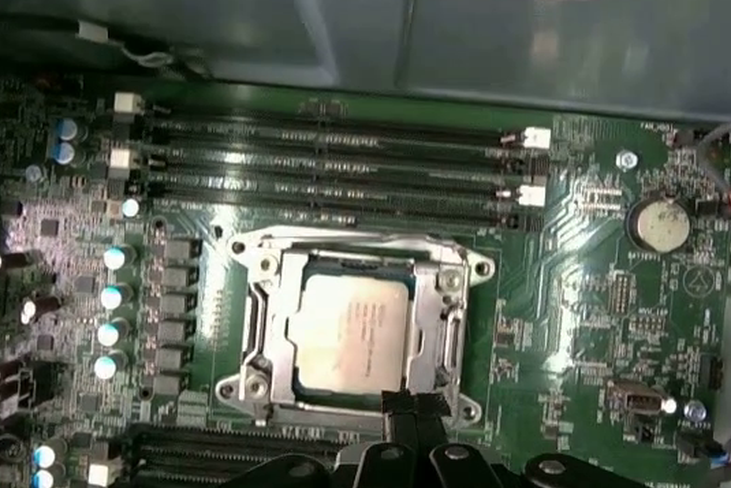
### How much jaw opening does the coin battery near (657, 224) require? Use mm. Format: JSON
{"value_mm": 24}

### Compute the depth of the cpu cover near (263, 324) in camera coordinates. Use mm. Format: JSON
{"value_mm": 204}

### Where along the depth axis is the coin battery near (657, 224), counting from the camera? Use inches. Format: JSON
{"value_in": 8.0}

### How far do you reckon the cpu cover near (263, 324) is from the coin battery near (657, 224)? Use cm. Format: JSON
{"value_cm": 15.4}

